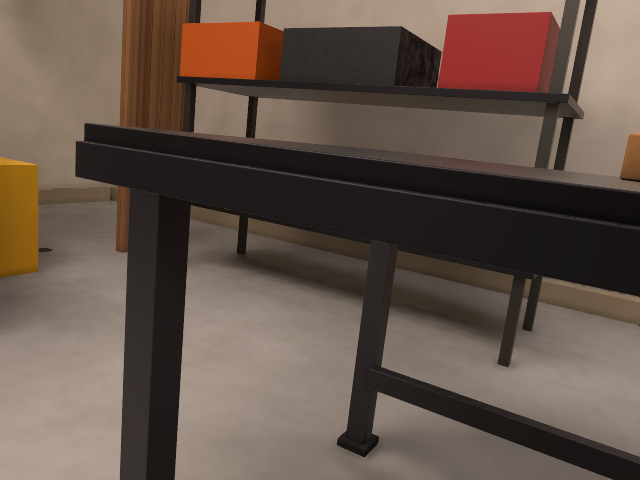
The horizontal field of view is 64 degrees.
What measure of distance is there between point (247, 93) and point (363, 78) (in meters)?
0.96

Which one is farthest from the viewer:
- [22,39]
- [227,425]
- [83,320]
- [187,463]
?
[22,39]

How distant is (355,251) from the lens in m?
3.39

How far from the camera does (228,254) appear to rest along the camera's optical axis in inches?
122.87

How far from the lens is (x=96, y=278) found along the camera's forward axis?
7.839 ft

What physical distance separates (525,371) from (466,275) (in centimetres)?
118.9

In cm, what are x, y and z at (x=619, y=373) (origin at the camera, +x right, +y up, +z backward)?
(114.2, -50.9, -194.4)

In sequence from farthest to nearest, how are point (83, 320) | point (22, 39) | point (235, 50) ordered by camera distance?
point (22, 39)
point (235, 50)
point (83, 320)

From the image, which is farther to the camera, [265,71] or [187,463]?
[265,71]

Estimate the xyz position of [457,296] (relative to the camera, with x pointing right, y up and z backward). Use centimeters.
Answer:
(74.2, -30.5, -275.2)

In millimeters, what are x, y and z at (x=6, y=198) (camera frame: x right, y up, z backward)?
(-1358, 180, -2208)

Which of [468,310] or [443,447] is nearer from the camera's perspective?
[443,447]

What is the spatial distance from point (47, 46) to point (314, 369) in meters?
3.60

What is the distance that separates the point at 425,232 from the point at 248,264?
103.46 inches

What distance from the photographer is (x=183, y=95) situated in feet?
9.99

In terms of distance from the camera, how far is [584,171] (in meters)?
2.74

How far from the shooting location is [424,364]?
6.008ft

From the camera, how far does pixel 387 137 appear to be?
130.30 inches

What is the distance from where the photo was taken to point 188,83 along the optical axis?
2.55 metres

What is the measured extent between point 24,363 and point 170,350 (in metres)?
1.17

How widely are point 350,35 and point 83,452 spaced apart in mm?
1707

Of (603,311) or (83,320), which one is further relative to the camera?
(603,311)

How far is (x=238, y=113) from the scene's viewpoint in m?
3.92
